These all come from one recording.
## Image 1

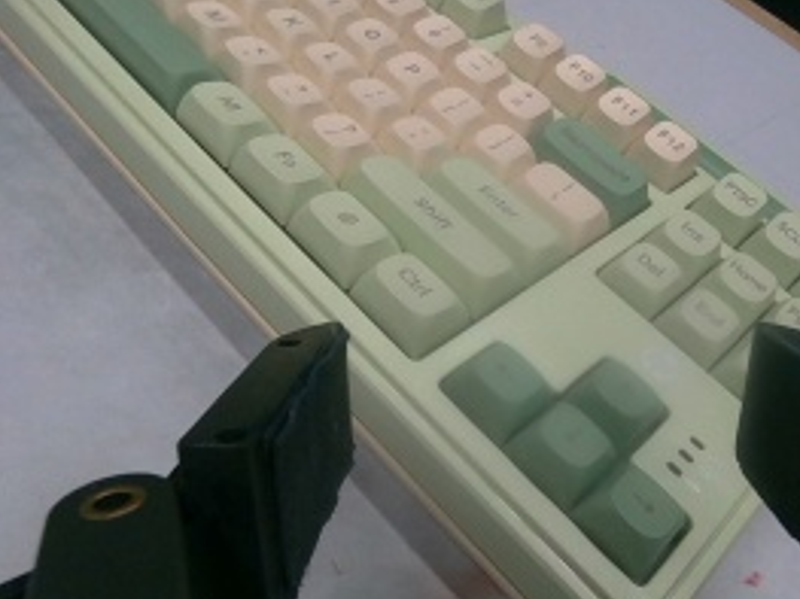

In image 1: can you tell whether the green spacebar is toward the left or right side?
left
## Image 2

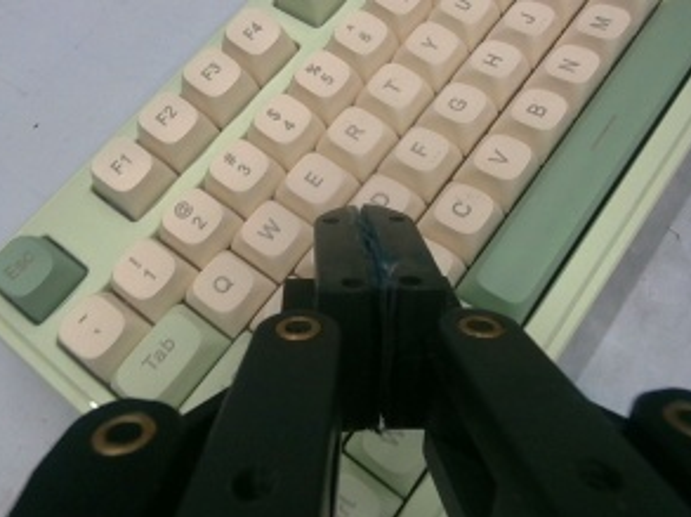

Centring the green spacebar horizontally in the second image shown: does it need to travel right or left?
left
